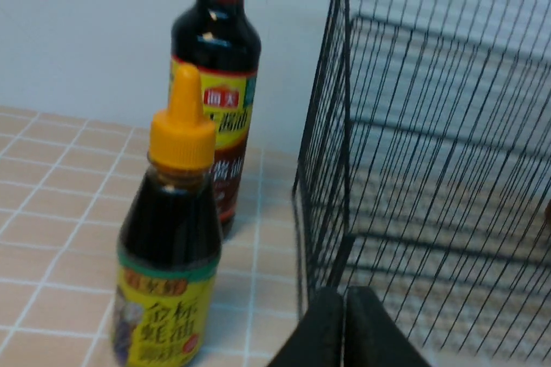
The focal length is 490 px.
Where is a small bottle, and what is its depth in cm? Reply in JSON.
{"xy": [169, 238], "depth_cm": 24.5}
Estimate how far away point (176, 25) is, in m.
0.33
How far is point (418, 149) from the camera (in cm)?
61.5
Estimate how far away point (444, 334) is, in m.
0.41
